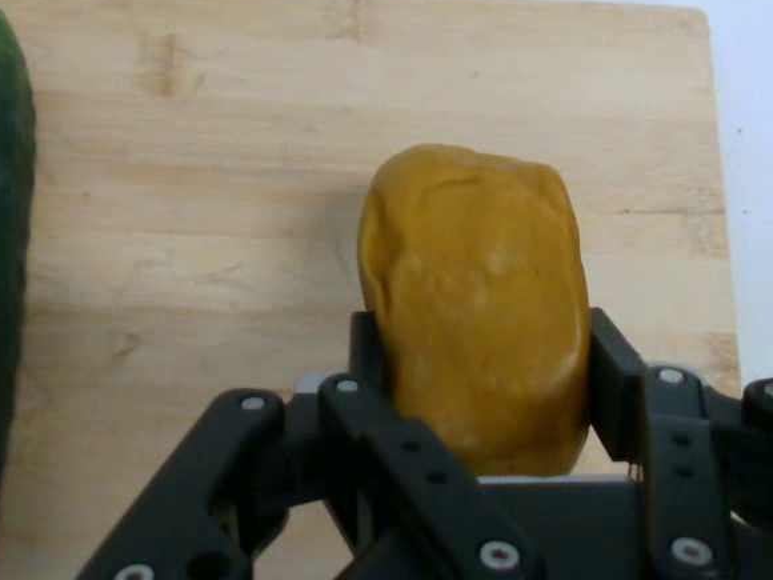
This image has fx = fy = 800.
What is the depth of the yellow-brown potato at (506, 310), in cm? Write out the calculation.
True span: about 4.7 cm
Edges: (371, 310), (588, 310)
Span in pixels = 588 - 371 = 217 px
Depth = focal length * true span / span in pixels = 800 * 4.7 / 217 = 17.3 cm
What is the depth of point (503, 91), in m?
0.280
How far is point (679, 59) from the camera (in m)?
0.285
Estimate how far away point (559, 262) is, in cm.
17.8
